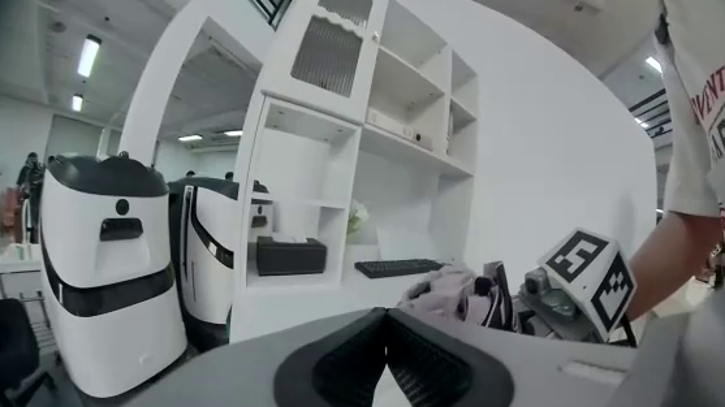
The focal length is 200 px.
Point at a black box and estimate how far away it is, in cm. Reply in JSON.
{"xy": [288, 255], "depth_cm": 55.2}
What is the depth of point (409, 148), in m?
0.723
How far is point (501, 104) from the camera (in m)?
0.928
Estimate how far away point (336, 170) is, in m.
0.627
